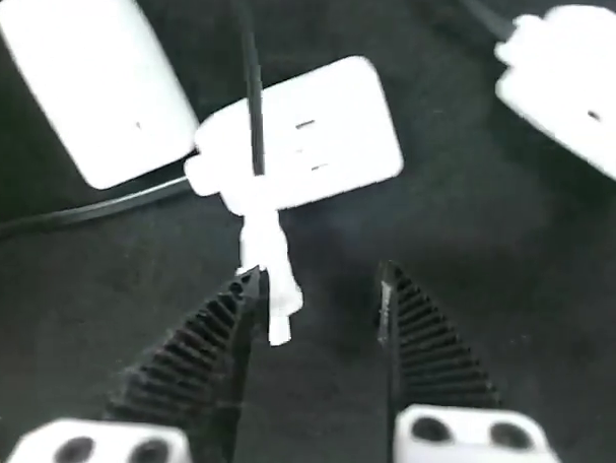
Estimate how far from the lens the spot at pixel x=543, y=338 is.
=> About 168 millimeters
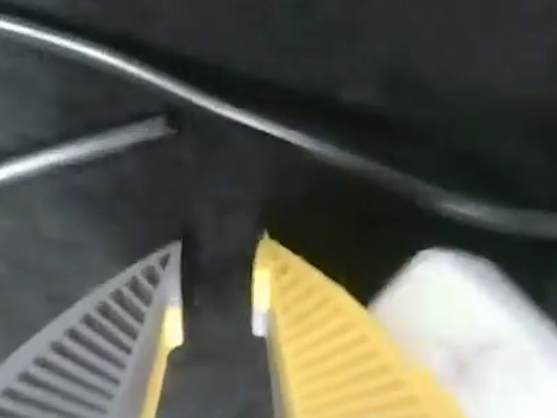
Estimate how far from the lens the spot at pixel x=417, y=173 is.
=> About 113 millimeters
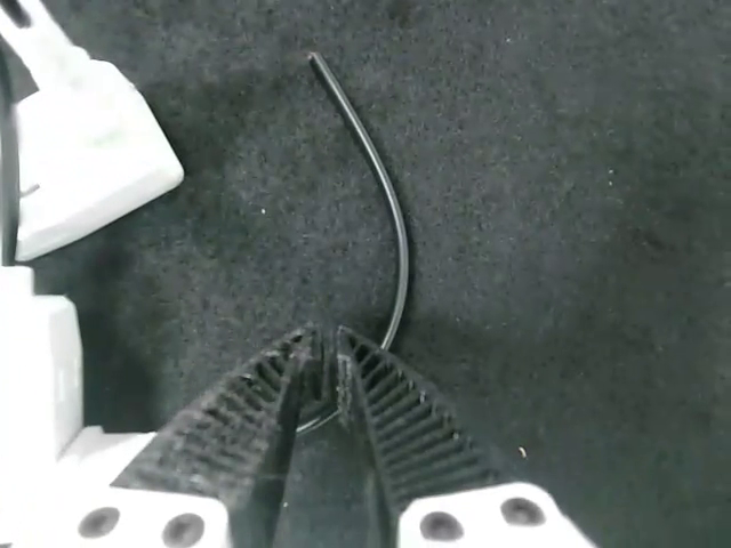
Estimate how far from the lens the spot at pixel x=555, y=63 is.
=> About 172 millimeters
